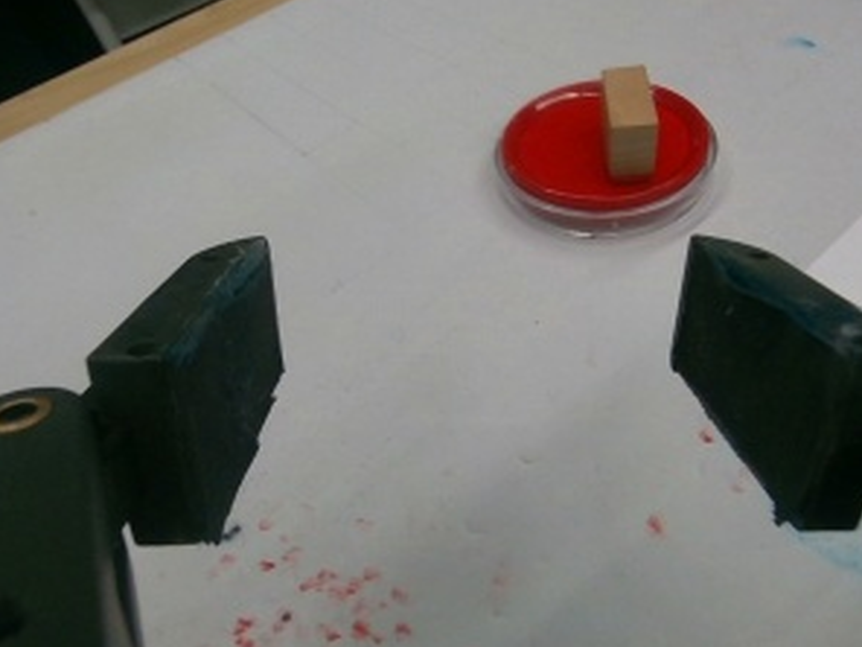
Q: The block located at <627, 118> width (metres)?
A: roughly 0.015 metres
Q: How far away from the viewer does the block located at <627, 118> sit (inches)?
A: roughly 8.0 inches
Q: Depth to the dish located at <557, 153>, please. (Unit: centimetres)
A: roughly 23.7 centimetres
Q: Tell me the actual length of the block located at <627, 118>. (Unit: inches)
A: roughly 1.5 inches
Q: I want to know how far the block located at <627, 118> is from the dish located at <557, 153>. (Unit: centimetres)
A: roughly 3.8 centimetres
